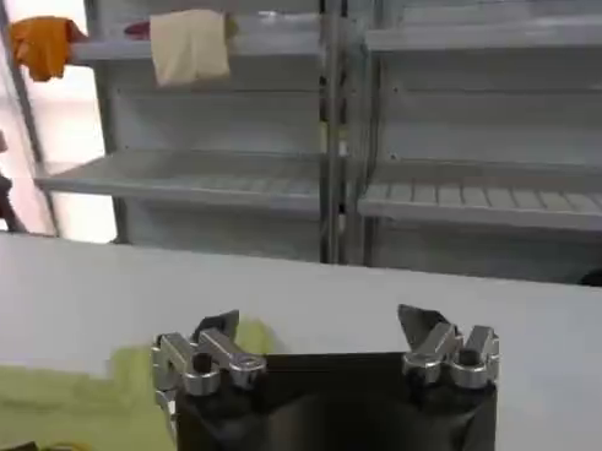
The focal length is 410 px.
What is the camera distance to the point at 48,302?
0.479m

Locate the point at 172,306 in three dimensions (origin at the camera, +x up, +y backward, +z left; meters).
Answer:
(-0.092, -0.460, 0.145)

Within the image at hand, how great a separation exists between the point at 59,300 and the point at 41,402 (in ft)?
0.558

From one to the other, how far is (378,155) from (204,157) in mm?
583

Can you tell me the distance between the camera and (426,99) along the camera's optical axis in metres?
1.200

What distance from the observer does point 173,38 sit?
96.4 cm

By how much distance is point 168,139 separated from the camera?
4.850ft

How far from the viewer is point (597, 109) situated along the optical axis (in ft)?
3.542

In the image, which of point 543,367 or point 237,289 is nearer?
point 543,367

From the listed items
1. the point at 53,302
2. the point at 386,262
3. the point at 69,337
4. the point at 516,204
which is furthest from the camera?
the point at 386,262

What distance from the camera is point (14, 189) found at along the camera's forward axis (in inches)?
84.52

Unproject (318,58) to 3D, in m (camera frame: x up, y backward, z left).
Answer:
(0.507, -1.240, -0.053)

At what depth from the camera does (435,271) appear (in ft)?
4.451

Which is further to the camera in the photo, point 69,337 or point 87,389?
point 69,337

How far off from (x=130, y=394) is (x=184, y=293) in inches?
6.21

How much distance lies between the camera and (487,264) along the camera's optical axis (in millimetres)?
1298

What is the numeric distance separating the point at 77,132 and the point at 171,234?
736mm

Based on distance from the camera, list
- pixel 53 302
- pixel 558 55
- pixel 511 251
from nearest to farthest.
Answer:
1. pixel 53 302
2. pixel 558 55
3. pixel 511 251

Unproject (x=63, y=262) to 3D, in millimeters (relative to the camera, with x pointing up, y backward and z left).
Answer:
(-52, -572, 332)

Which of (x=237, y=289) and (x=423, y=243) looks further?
(x=423, y=243)

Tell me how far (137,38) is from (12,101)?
1243mm

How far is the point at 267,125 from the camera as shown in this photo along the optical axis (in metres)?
1.363

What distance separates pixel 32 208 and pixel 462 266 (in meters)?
2.142
